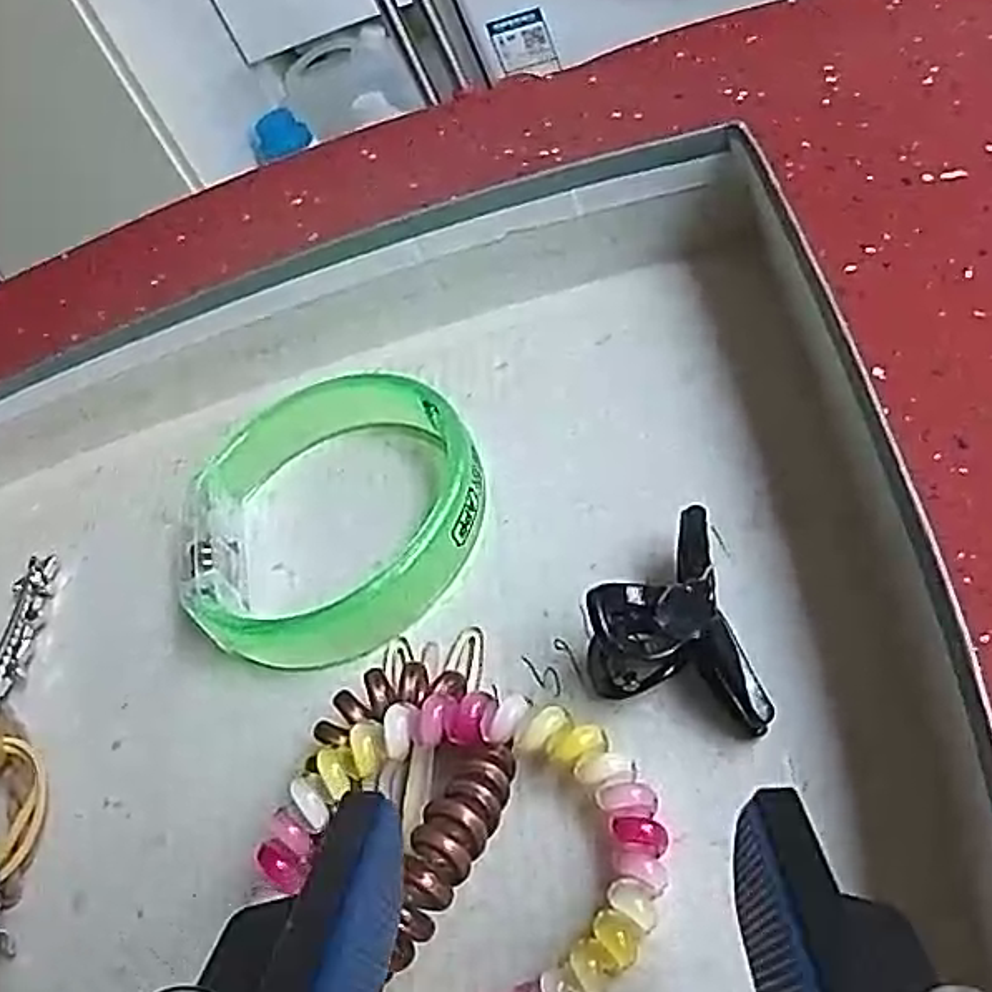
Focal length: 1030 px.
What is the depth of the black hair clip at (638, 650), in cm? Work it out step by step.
Real span ≈ 2.7 cm
Edges: (584, 669), (725, 621)
Apparent span = √((725 - 584)² + (669 - 621)²) = 149 px
Depth = focal length · real span / apparent span = 1030 · 2.7 / 149 = 18.7 cm
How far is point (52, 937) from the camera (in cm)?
19.4
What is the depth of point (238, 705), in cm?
21.4
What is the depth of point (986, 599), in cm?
18.1
